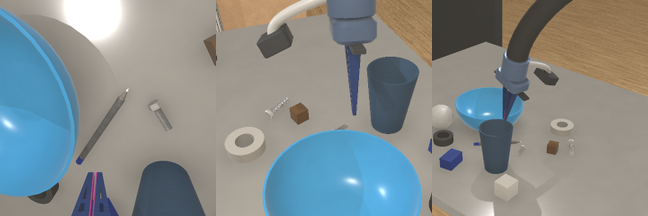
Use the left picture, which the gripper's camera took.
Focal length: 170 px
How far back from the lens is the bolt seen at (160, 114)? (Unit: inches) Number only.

7.0

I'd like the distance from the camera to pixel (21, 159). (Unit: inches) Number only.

8.5

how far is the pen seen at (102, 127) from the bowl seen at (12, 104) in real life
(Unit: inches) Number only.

4.8

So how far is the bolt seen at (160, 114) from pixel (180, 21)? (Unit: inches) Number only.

3.4

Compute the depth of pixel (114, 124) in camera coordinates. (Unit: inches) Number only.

8.1

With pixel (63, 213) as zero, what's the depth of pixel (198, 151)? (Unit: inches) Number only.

-3.9

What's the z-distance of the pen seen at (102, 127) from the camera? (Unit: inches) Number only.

7.9

